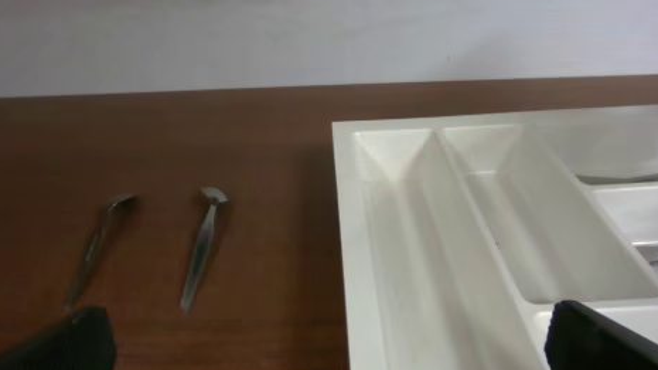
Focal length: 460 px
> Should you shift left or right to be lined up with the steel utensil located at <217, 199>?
Left.
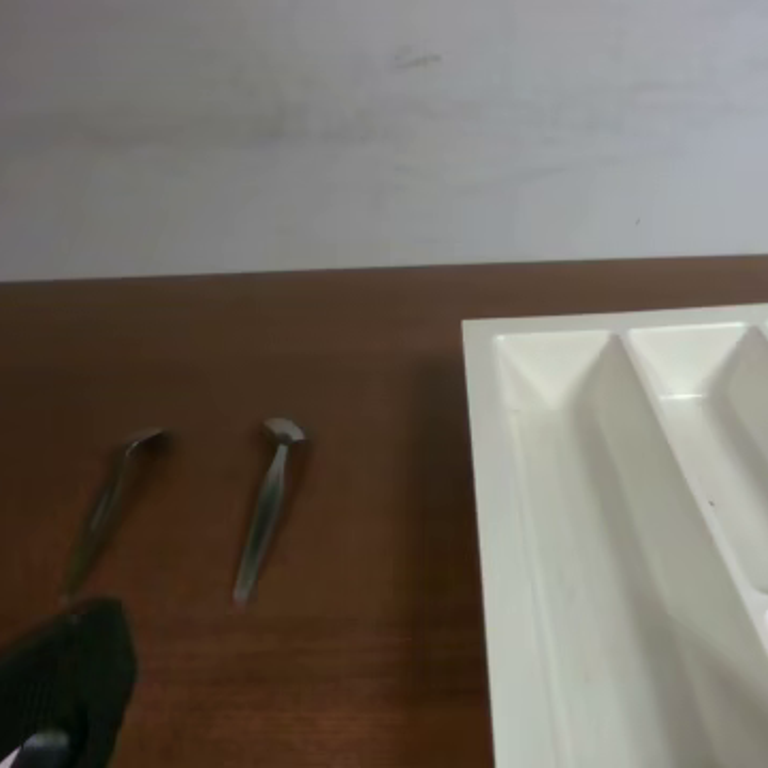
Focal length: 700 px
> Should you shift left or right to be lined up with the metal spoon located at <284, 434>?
Left.
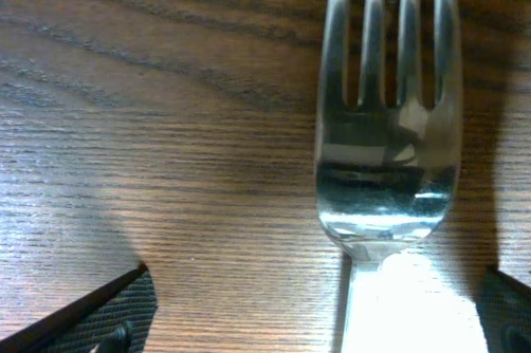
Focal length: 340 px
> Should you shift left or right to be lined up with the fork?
Right.
